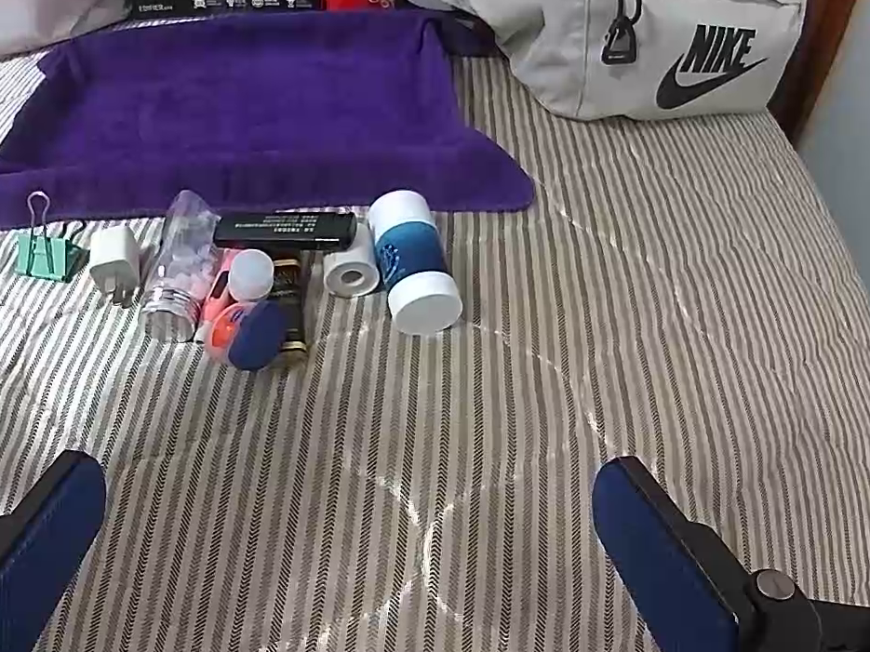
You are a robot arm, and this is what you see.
distant one of the grey Nike bag located at (625, 6), the white cap located at (423, 299) = grey Nike bag
the white cap located at (423, 299) width, estimated (centimeters) = 3.5
